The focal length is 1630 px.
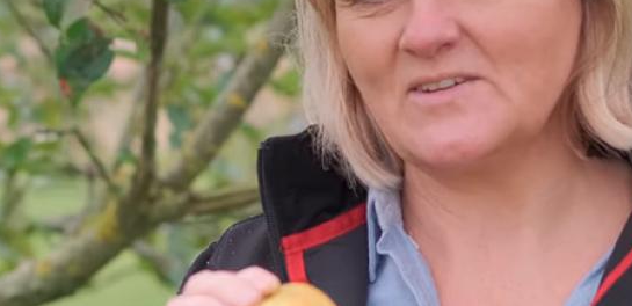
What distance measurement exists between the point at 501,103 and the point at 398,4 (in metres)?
0.13

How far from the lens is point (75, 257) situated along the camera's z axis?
2.71m

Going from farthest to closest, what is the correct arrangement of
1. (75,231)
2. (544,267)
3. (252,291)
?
(75,231) → (544,267) → (252,291)

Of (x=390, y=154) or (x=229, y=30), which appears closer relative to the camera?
(x=390, y=154)

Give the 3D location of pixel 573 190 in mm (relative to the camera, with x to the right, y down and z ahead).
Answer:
(246, 36, 1571)

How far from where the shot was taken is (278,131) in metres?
4.14

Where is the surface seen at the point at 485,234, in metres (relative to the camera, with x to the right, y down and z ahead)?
(0.16, 0.08, 1.56)

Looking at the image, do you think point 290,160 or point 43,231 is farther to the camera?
point 43,231

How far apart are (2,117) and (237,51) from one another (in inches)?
54.2

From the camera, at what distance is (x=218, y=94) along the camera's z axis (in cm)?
297

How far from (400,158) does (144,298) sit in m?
7.43

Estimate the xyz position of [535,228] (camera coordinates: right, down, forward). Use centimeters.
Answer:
(21, 7, 155)

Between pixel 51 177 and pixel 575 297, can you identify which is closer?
pixel 575 297

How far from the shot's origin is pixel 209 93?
2986mm

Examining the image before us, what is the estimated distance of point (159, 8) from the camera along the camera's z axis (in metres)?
2.31

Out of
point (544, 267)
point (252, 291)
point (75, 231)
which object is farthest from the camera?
point (75, 231)

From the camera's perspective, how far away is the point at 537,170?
1.55 metres

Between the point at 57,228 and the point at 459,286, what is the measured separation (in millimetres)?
1849

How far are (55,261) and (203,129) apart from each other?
34 cm

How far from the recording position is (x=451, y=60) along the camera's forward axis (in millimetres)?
1427

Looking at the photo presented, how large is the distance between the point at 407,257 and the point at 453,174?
0.09 metres

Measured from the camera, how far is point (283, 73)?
332cm

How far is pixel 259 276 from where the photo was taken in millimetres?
1290
